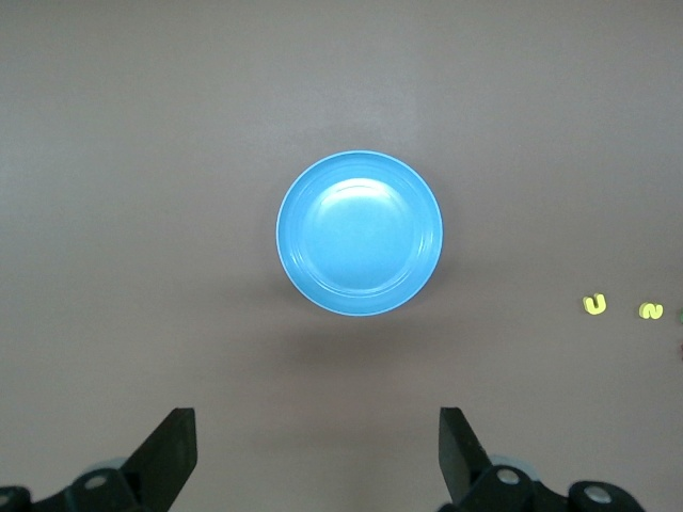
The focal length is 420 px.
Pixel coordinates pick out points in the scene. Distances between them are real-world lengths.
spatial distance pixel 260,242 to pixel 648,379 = 53.4 cm
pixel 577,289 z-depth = 52.1 cm
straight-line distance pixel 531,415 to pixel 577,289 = 17.8 cm
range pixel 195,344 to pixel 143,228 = 16.2 cm
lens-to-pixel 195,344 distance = 54.2 cm
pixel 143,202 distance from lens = 51.3 cm
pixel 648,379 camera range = 53.8 cm
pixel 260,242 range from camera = 51.9 cm
